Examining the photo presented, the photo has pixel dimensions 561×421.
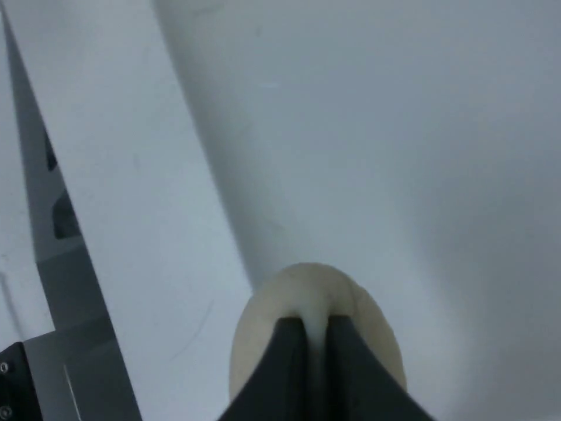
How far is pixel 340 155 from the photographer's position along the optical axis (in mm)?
222

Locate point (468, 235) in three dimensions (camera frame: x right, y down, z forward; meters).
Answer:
(0.069, 0.009, 0.192)

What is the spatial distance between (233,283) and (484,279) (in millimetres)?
111

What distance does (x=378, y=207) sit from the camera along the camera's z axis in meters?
0.21

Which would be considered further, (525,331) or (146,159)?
(146,159)

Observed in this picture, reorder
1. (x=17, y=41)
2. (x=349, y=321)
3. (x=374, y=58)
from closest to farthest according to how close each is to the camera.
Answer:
(x=349, y=321)
(x=374, y=58)
(x=17, y=41)

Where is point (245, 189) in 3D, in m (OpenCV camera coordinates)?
(-0.016, -0.010, 0.246)

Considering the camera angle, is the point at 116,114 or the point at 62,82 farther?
the point at 62,82

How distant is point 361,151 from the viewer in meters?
0.22

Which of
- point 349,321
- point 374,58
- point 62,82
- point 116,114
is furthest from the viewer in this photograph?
point 62,82

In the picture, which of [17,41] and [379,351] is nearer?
[379,351]

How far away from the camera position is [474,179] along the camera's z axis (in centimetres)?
19.3

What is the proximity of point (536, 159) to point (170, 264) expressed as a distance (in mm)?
172

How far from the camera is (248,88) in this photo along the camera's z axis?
0.25 metres

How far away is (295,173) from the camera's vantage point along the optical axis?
23.2 centimetres

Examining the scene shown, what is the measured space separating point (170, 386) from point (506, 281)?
0.16 metres

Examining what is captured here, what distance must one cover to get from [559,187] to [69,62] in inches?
10.80

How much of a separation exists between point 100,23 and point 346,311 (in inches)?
10.02

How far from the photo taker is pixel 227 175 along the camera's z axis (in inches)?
9.90

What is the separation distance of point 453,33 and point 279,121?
0.08m

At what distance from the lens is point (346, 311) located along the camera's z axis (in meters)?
0.13

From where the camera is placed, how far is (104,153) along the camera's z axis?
0.30 metres

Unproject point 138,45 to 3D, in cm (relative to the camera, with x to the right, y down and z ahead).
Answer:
(-7.7, -8.9, 29.1)
